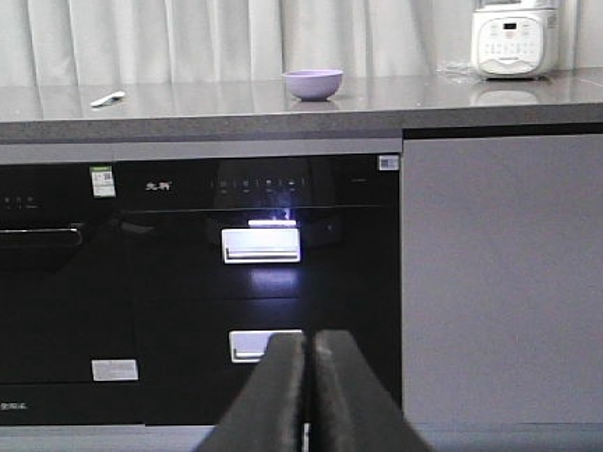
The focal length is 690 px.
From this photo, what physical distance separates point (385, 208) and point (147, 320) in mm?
572

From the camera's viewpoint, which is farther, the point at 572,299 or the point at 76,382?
the point at 76,382

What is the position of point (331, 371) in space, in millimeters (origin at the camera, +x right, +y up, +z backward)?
(4, -21, -100)

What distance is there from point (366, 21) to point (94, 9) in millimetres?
754

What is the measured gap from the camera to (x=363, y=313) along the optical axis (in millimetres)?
1491

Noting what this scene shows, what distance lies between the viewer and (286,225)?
1400 millimetres

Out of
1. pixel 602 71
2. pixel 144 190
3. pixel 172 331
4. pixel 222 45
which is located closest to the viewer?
pixel 144 190

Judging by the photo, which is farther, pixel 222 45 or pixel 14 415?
pixel 222 45

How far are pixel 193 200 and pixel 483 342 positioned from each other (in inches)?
26.68

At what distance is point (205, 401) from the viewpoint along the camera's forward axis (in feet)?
5.175

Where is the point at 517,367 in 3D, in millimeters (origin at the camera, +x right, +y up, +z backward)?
(459, -302, -1483)

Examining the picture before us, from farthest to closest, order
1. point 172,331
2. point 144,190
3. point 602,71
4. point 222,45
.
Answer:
point 222,45 > point 602,71 > point 172,331 > point 144,190

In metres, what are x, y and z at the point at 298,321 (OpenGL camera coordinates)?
(-0.008, -0.209, -1.511)

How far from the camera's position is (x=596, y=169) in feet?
4.344

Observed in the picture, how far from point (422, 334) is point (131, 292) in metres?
0.624

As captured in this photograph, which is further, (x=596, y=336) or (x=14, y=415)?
(x=14, y=415)

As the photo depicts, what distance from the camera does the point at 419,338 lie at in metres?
1.471

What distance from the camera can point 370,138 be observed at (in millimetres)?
1332

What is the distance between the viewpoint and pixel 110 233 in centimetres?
145.1

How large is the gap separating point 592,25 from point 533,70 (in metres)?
0.272

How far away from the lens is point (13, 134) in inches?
54.58

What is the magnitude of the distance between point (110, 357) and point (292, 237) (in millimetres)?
500

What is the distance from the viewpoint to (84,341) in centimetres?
153.2
